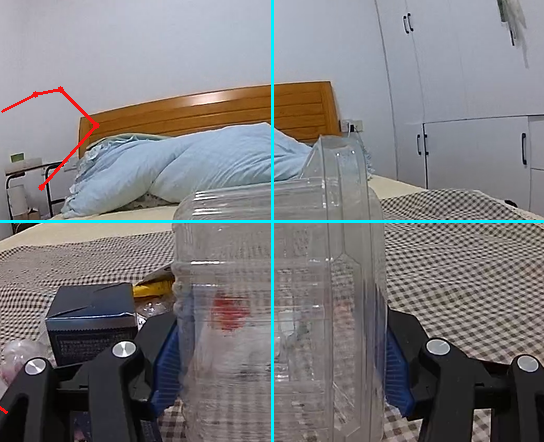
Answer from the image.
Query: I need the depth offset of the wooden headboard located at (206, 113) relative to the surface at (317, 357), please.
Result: The difference in camera distance, the wooden headboard located at (206, 113) minus the surface at (317, 357), is 180.0 cm.
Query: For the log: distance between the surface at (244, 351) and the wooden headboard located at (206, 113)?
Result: The surface at (244, 351) and the wooden headboard located at (206, 113) sit about 197.1 cm from each other.
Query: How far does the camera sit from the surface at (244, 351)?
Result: In this image, the depth of the surface at (244, 351) is roughly 8.8 cm.
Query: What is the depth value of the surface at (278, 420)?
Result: Seen from the camera, the surface at (278, 420) lies at a depth of 8.4 cm.
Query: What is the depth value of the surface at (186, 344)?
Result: From the viewpoint of this photo, the surface at (186, 344) is 9.1 cm away.
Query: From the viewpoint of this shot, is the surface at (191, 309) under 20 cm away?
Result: yes
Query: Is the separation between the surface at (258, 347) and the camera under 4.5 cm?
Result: no
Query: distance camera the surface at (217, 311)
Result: The surface at (217, 311) appears at a camera distance of 9.1 cm.
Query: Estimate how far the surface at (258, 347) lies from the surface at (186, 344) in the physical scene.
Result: The distance separating the surface at (186, 344) and the surface at (258, 347) is roughly 2.3 cm.
